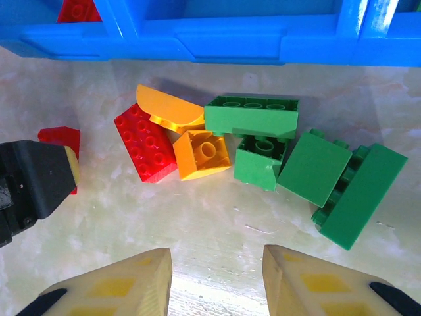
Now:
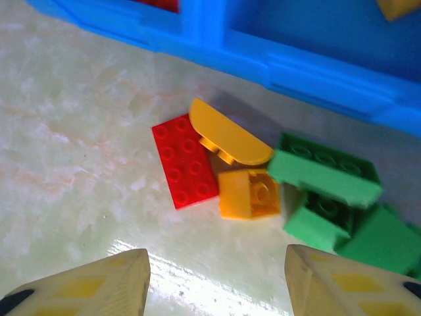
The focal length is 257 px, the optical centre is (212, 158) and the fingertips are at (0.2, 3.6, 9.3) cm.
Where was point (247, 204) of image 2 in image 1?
[192, 159]
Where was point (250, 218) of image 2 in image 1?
[199, 170]
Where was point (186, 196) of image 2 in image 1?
[147, 167]
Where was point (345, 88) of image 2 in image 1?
[240, 37]
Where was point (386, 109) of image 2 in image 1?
[281, 45]
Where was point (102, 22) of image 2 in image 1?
[61, 47]
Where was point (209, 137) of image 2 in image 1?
[154, 113]
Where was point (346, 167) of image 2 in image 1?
[271, 107]
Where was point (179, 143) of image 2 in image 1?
[135, 125]
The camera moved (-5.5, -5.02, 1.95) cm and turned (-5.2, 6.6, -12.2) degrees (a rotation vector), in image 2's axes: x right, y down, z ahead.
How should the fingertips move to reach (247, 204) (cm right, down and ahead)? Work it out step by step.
Match in image 1: (192, 159)
Lens distortion: small
Without the rotation = (192, 159) rotated by (5.2, -6.6, 12.2) degrees = (165, 128)
Shift in x = 165 - 247 = -82 px
Pixels from centre = 165 - 212 = -47 px
Depth = (focal length * move right - pixels from centre * move ahead) / shift = (257 * (-5.5) - (-47) * 1.95) / (-82) = (-1413.5 - (-91.65)) / (-82) = -1321.85 / (-82) = 16.1 cm
Right of the camera = (x - centre x) * depth / focal length = (247 - 212) * 16.1 / 257 = 2.2 cm
Down from the camera = (y - centre y) * depth / focal length = (204 - 158) * 16.1 / 257 = 2.9 cm
From the fingertips = (right, down, depth) - fingertips = (2.2, 2.9, 16.1) - (0.2, 3.6, 9.3) = (2.0, -0.7, 6.8) cm
Is that point where the fingertips would close? no
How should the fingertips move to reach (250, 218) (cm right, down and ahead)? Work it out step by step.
Match in image 1: (199, 170)
Lens distortion: small
Without the rotation = (199, 170) rotated by (5.2, -6.6, 12.2) degrees = (169, 141)
Shift in x = 169 - 250 = -81 px
Pixels from centre = 169 - 212 = -43 px
Depth = (focal length * move right - pixels from centre * move ahead) / shift = (257 * (-5.5) - (-43) * 1.95) / (-81) = (-1413.5 - (-83.85)) / (-81) = -1329.65 / (-81) = 16.4 cm
Right of the camera = (x - centre x) * depth / focal length = (250 - 212) * 16.4 / 257 = 2.4 cm
Down from the camera = (y - centre y) * depth / focal length = (218 - 158) * 16.4 / 257 = 3.8 cm
From the fingertips = (right, down, depth) - fingertips = (2.4, 3.8, 16.4) - (0.2, 3.6, 9.3) = (2.2, 0.2, 7.1) cm
Is that point where the fingertips would close? no
